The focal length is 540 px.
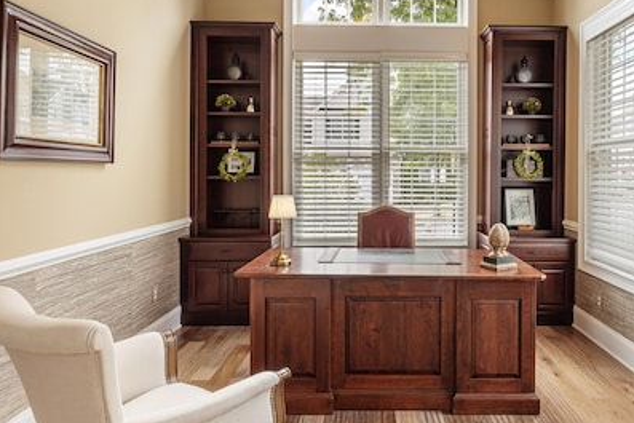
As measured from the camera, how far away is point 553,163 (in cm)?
452

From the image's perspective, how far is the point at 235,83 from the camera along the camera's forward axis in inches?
184

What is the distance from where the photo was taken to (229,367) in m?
3.67

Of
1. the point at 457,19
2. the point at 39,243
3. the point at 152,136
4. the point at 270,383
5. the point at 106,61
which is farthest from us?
the point at 457,19

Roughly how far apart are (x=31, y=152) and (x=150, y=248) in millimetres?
1524

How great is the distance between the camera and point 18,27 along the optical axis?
8.07 feet

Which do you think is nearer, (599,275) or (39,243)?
(39,243)

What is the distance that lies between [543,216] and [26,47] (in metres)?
4.11

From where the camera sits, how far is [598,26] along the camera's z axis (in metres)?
3.80

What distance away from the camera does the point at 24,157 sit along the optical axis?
256 cm

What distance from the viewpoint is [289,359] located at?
2.95 metres

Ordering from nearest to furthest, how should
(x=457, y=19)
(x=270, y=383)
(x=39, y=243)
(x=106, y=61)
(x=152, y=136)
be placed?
(x=270, y=383), (x=39, y=243), (x=106, y=61), (x=152, y=136), (x=457, y=19)

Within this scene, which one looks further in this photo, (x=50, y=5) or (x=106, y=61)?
(x=106, y=61)

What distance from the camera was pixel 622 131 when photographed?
352 centimetres

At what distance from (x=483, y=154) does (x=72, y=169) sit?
11.0 ft

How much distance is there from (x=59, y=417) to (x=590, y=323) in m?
3.70

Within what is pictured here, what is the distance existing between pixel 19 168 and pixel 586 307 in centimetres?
389

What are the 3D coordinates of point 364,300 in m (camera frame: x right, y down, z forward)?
(0.27, 0.48, 2.91)

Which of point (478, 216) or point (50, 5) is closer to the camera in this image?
point (50, 5)

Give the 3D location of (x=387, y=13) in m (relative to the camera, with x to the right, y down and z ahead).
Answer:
(0.67, -1.88, 4.92)

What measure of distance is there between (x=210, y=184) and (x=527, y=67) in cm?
306

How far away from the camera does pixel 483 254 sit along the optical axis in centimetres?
348

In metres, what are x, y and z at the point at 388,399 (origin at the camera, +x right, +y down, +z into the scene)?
(0.40, 1.00, 2.91)
